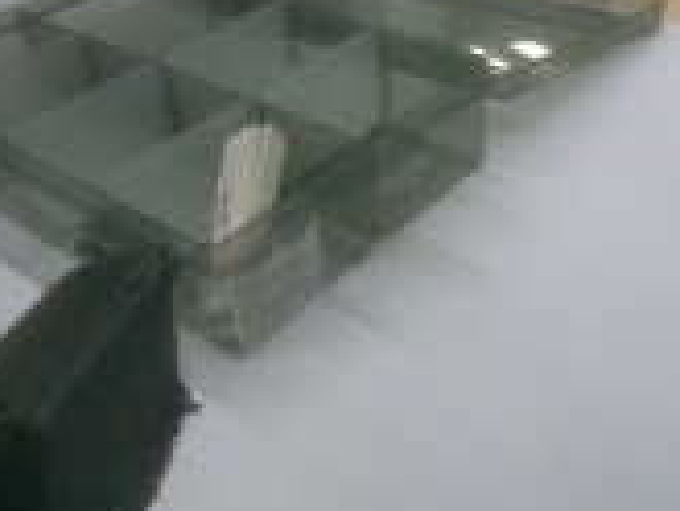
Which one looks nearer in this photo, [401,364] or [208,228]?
[401,364]

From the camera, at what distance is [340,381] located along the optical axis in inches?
9.99

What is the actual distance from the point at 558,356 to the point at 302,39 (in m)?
0.173

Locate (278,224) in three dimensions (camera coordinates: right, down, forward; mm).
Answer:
(-16, -9, 248)

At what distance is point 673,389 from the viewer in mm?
242

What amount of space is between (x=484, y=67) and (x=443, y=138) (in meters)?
0.029

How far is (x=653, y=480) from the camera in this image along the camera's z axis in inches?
8.67

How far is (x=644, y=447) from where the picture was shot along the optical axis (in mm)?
228

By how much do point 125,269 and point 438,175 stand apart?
22.4 centimetres

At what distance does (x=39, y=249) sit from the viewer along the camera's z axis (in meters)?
0.311

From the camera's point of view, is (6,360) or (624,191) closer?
(6,360)

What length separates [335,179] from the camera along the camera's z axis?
0.258 metres

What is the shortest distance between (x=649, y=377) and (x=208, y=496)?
123 millimetres

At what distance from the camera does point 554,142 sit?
1.116 feet

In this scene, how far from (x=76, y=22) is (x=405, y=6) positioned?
15.3cm

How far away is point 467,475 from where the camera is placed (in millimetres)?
226

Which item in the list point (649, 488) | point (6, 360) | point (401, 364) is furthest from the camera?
point (401, 364)

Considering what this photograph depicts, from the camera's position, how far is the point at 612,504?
21.6cm

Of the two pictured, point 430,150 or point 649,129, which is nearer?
point 430,150

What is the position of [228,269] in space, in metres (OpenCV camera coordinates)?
(-0.029, 0.004, 0.240)

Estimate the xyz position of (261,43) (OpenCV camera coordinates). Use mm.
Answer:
(-30, -83, 351)

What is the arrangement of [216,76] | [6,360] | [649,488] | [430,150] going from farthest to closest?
1. [216,76]
2. [430,150]
3. [649,488]
4. [6,360]
